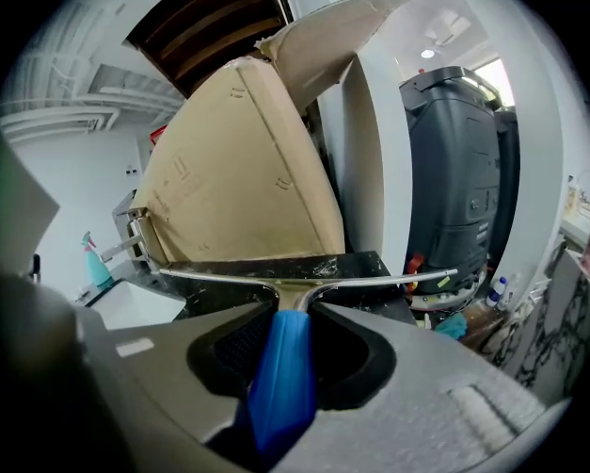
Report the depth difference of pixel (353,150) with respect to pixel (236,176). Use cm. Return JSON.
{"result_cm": 39.7}
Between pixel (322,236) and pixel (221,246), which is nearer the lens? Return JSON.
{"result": "pixel (322,236)"}
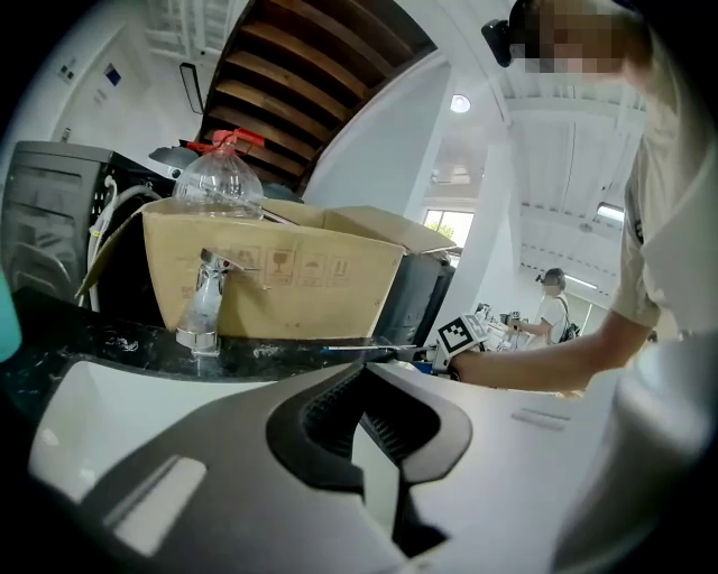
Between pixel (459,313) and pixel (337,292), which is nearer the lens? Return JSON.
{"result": "pixel (337,292)"}
